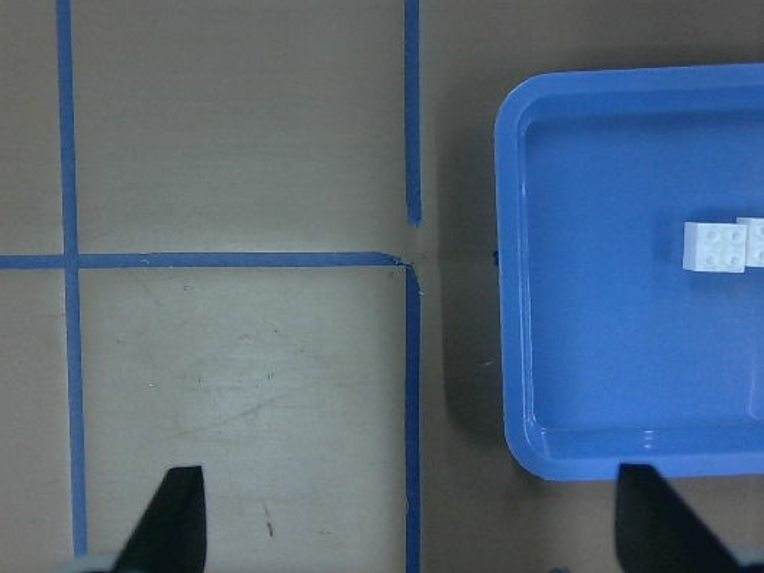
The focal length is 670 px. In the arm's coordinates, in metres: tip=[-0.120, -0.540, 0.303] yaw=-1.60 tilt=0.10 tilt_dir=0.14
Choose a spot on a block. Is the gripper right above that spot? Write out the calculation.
Block: at (713, 245)
Where the gripper would land: (391, 303)
Offset right in the picture ≈ 0.212 m
Offset up in the picture ≈ 0.037 m
Picture right, in the arm's axes = (cos(yaw), sin(yaw)) = (cos(-1.60), sin(-1.60)) = (-0.029, -1.000)
Picture up, in the arm's axes = (-sin(yaw), cos(yaw)) = (1.000, -0.029)
Move = offset right * picture right + offset up * picture up = 0.212 * (-0.029, -1.000) + 0.037 * (1.000, -0.029) = (0.031, -0.213) m
Target = tip + move = (-0.120, -0.540) + (0.031, -0.213) = (-0.089, -0.753) m
Length of the move = sqrt(0.031^2 + (-0.213)^2) = 0.215 m
Lined up (within 0.02 m)? 0.215 >= 0.02, so no
